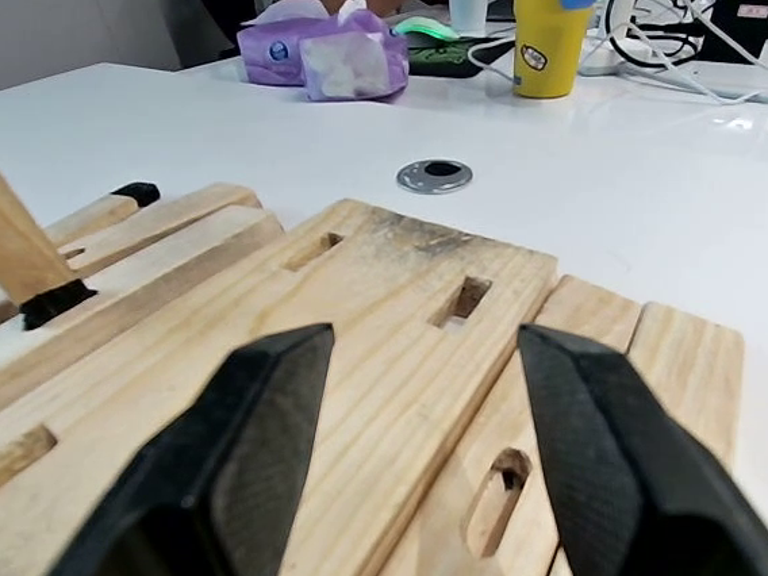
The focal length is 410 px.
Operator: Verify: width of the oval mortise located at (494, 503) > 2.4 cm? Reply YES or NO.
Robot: NO
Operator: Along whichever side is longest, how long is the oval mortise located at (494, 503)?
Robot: about 3.2 cm
